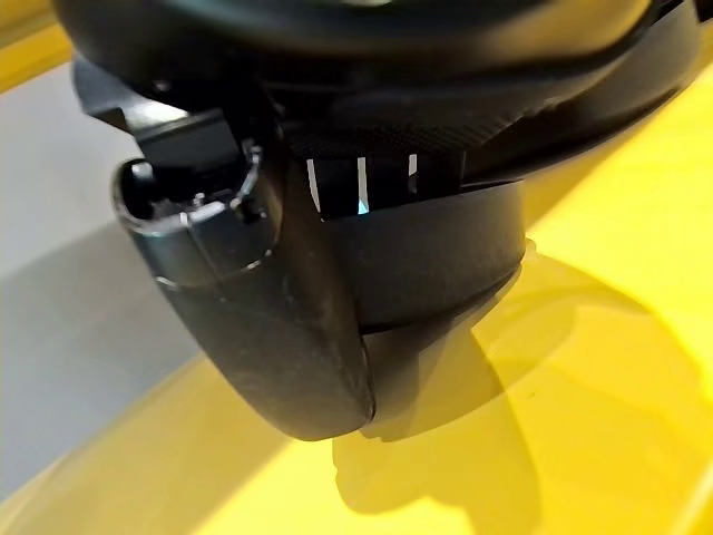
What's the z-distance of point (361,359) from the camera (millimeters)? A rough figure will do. Approximately 77 mm.
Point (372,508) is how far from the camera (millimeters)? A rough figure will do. Approximately 83 mm.
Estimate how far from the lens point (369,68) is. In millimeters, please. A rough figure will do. Approximately 45 mm.
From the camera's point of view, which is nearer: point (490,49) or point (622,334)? Point (490,49).
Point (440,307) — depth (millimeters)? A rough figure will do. Approximately 85 mm.
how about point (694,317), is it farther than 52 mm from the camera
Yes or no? Yes.
